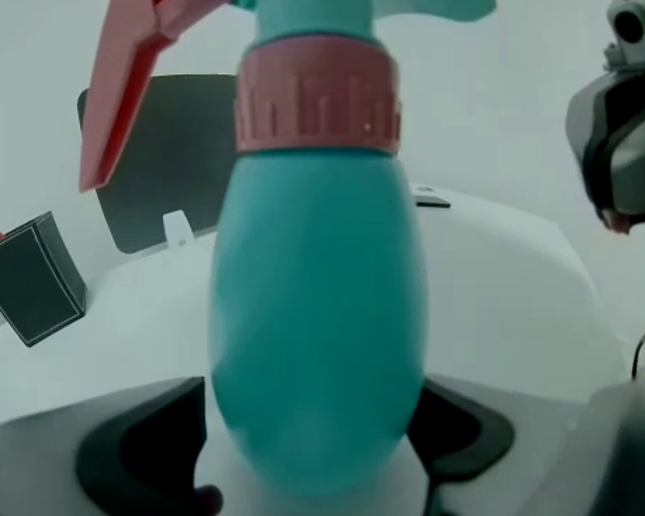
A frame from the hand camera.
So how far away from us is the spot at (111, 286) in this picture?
19.7 centimeters
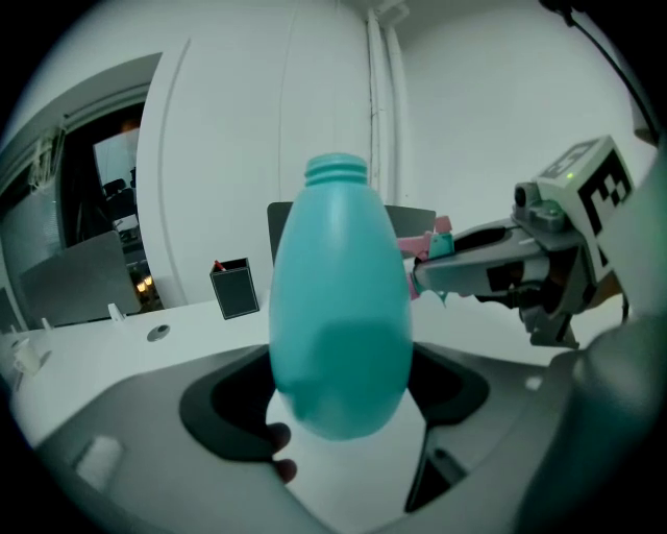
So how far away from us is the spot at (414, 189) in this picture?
82.6 centimeters
